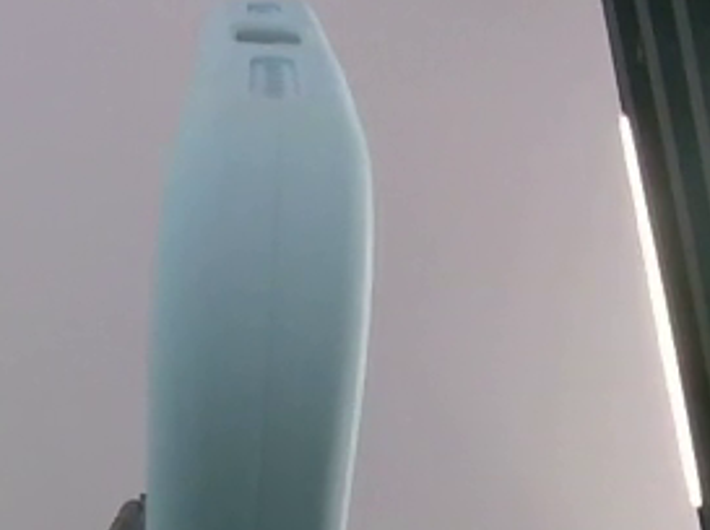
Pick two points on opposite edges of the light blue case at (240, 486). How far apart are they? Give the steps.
Real size ≈ 1.4 cm
Edge pixels: (150, 481), (347, 494)
Apparent size = √((347 − 150)² + (494 − 481)²) = 197 px
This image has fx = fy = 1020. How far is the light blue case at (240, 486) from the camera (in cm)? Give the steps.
Depth = focal length × real size / apparent size = 1020 × 1.4 / 197 = 7.2 cm
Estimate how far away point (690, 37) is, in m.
2.31
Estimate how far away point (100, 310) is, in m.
0.80
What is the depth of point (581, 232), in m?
0.88
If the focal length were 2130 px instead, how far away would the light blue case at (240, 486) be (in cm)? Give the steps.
Depth = focal length × real size / apparent size = 2130 × 1.4 / 197 = 15.1 cm
